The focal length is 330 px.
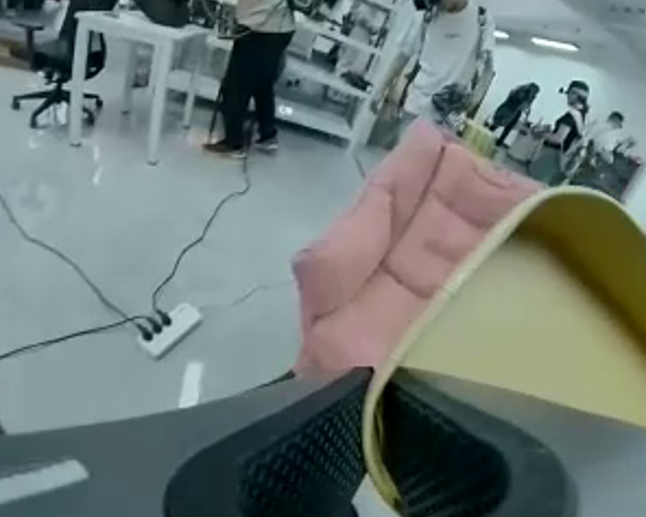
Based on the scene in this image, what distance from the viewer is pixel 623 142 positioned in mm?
3500

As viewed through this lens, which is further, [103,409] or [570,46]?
[570,46]

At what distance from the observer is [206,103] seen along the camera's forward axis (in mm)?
2974

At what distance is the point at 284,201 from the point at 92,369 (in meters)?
1.416

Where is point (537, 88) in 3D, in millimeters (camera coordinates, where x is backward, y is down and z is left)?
(-4673, -3031, -3841)

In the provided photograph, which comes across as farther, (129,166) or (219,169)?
(219,169)

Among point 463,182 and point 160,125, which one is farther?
point 160,125

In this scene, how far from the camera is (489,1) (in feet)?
15.006

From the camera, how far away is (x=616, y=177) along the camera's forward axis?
3622mm

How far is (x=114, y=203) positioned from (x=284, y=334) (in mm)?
1067

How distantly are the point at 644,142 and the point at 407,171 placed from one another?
4978 mm

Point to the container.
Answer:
[594, 334]

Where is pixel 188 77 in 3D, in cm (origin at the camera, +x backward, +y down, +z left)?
(-285.0, -169.9, 134.9)

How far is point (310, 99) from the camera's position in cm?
358.2

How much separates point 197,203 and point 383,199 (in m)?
1.205

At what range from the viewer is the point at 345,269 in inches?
29.74

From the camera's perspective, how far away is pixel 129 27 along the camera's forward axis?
1368 millimetres

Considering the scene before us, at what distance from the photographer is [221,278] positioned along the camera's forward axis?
1429 millimetres
